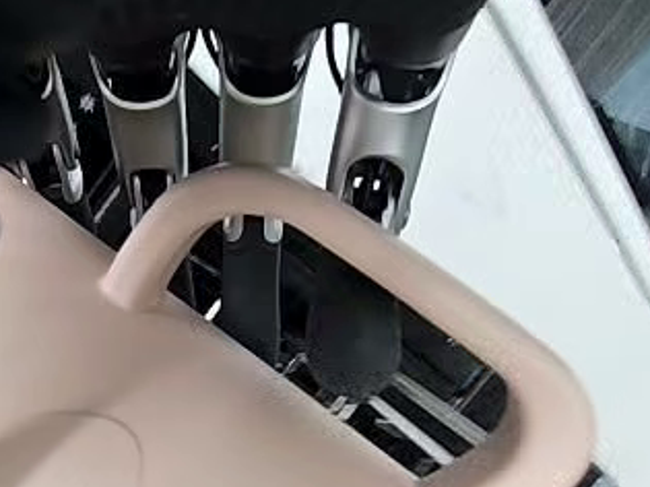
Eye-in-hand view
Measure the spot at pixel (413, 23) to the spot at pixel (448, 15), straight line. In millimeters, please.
4 millimetres.
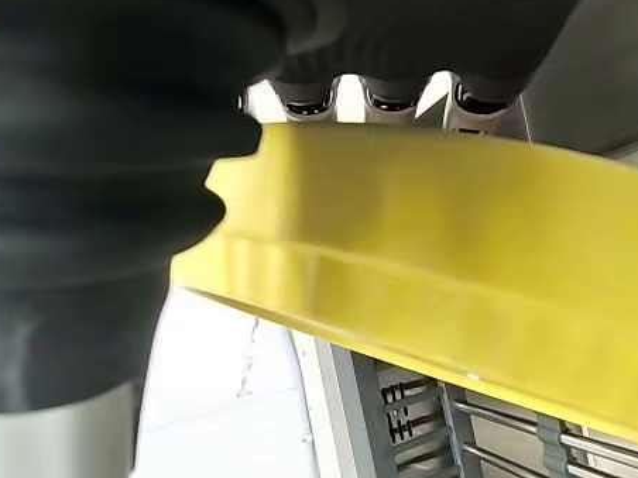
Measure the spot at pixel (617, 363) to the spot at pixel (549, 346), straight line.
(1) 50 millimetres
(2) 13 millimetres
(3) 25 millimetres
2
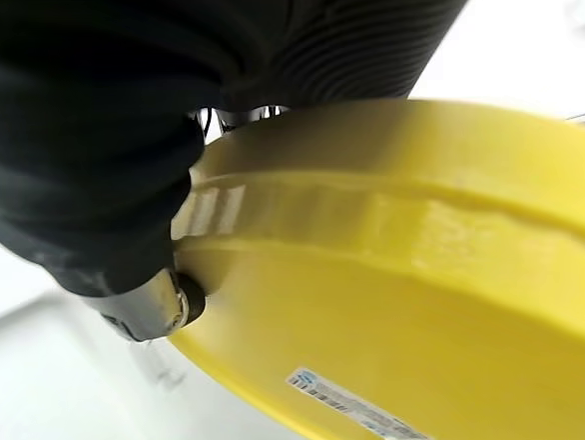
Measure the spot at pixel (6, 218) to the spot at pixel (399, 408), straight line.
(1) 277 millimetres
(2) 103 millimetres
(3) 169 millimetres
3
